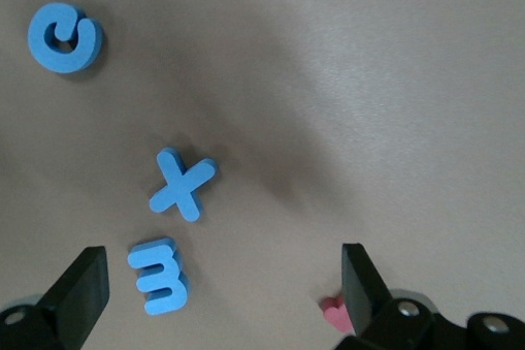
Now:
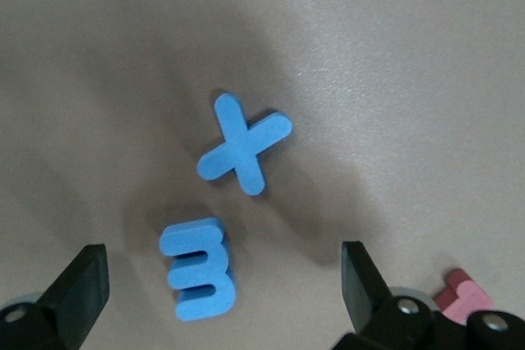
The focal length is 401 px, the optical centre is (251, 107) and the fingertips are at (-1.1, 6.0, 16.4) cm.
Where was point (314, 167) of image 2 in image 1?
[243, 195]
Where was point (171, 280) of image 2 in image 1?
[139, 285]
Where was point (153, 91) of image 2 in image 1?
[114, 150]
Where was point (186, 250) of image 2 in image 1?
[147, 263]
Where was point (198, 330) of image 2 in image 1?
[163, 321]
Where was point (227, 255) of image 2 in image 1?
[178, 265]
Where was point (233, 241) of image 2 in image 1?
[184, 254]
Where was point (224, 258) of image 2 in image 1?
[176, 268]
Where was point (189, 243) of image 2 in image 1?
[149, 258]
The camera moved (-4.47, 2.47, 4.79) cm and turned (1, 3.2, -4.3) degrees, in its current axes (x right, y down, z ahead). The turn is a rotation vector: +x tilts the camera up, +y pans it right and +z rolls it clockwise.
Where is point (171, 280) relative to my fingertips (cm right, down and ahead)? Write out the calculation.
Same point in image 1: (139, 285)
Lens distortion: small
Without the rotation = (139, 285) rotated by (-1, -3.2, 4.3) degrees = (100, 287)
Shift in x = 100 - 171 = -71 px
Pixels from centre = 100 - 251 = -151 px
Depth = (focal length * move right - pixels from centre * move ahead) / shift = (401 * (-4.47) - (-151) * 4.79) / (-71) = (-1792.47 - (-723.29)) / (-71) = -1069.18 / (-71) = 15.1 cm
Right of the camera = (x - centre x) * depth / focal length = (171 - 251) * 15.1 / 401 = -3.0 cm
Down from the camera = (y - centre y) * depth / focal length = (280 - 107) * 15.1 / 401 = 6.5 cm
Offset = (right, down, depth) - fingertips = (-3.0, 6.5, 15.1) - (-1.1, 6.0, 16.4) = (-1.9, 0.5, -1.3) cm
Would closing now pinch that exact spot? yes
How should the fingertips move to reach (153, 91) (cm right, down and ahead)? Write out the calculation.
Same point in image 1: (114, 150)
Lens distortion: small
Without the rotation = (114, 150) rotated by (-1, -3.2, 4.3) degrees = (85, 147)
Shift in x = 85 - 153 = -68 px
Pixels from centre = 85 - 251 = -166 px
Depth = (focal length * move right - pixels from centre * move ahead) / shift = (401 * (-4.47) - (-166) * 4.79) / (-68) = (-1792.47 - (-795.14)) / (-68) = -997.33 / (-68) = 14.7 cm
Right of the camera = (x - centre x) * depth / focal length = (153 - 251) * 14.7 / 401 = -3.6 cm
Down from the camera = (y - centre y) * depth / focal length = (91 - 107) * 14.7 / 401 = -0.6 cm
Offset = (right, down, depth) - fingertips = (-3.6, -0.6, 14.7) - (-1.1, 6.0, 16.4) = (-2.5, -6.6, -1.7) cm
Would closing now pinch that exact spot? no
